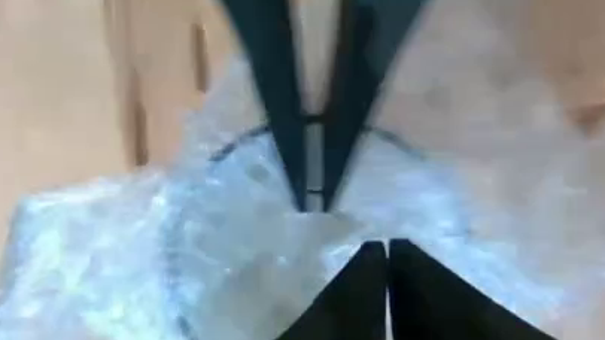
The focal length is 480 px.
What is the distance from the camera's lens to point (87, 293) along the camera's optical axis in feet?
0.76

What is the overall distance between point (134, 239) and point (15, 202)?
0.06 m

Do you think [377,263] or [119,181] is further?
[119,181]

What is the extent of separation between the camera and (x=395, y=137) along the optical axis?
0.23 metres

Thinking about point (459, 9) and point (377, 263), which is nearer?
point (377, 263)

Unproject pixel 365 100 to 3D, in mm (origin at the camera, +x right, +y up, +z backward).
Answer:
(14, 15, -102)

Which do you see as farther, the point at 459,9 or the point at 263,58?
the point at 459,9

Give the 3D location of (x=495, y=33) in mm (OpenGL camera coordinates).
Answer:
(94, 66, -228)

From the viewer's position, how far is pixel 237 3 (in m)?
0.09

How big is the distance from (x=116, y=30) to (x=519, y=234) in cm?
21.5

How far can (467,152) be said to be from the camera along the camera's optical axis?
0.747 feet

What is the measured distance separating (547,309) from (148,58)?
0.23m

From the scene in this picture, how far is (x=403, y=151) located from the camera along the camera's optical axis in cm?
22.9

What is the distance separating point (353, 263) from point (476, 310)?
0.03m

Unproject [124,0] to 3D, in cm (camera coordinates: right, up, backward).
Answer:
(-8.3, 7.9, -23.6)

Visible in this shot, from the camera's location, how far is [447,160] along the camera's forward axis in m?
0.23

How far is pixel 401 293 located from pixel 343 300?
0.02 meters

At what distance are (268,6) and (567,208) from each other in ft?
0.64

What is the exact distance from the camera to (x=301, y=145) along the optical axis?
10.8cm

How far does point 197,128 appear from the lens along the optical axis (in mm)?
234

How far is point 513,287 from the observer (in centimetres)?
22.7
